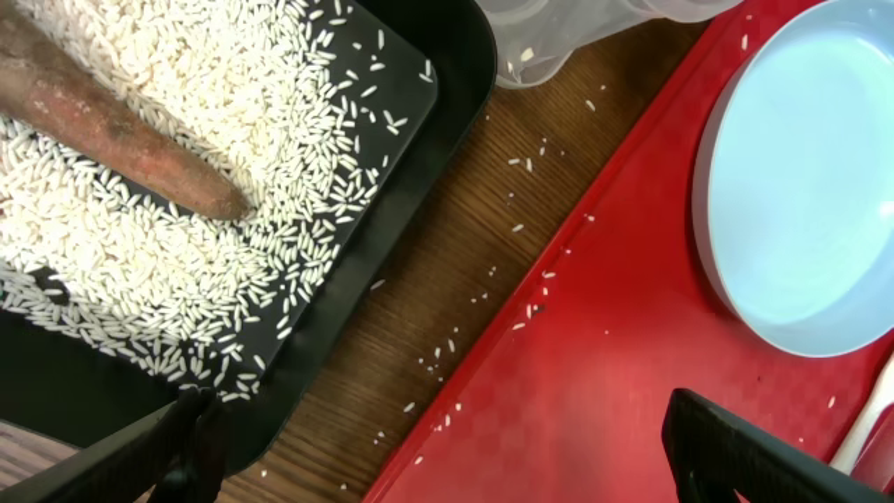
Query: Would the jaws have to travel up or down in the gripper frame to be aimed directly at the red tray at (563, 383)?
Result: You'd move down.
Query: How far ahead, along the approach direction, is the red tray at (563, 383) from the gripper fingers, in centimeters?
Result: 10.5cm in the pointing direction.
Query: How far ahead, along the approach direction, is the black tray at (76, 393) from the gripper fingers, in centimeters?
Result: 4.6cm in the pointing direction.
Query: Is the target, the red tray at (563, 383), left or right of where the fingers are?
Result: Right, as far as I can tell.
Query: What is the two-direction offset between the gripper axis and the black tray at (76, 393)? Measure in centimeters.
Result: Go 12.7cm left and 3.9cm down.
